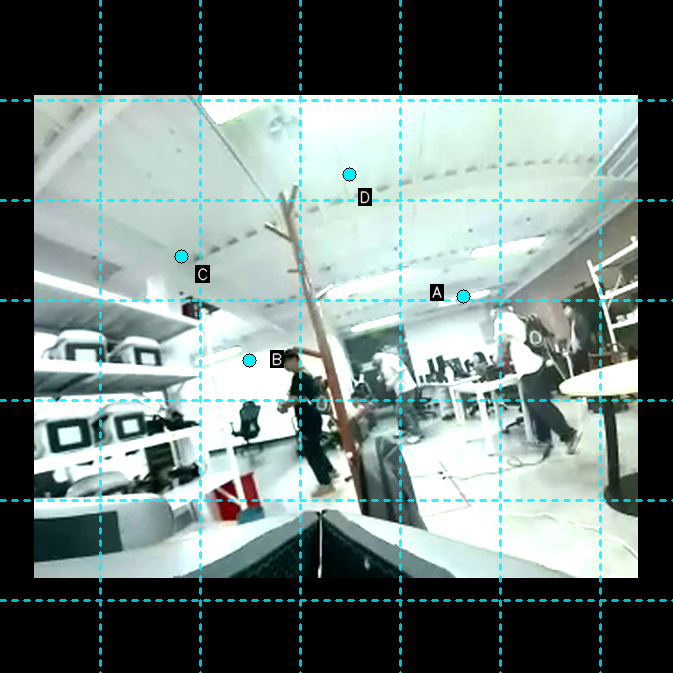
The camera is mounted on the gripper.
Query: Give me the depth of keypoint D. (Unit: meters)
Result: 2.33 metres
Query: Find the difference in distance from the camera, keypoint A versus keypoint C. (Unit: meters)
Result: 2.54 metres
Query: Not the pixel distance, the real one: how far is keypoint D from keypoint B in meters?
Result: 4.05 metres
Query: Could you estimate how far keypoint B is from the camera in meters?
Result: 5.33 metres
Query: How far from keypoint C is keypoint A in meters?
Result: 4.96 metres
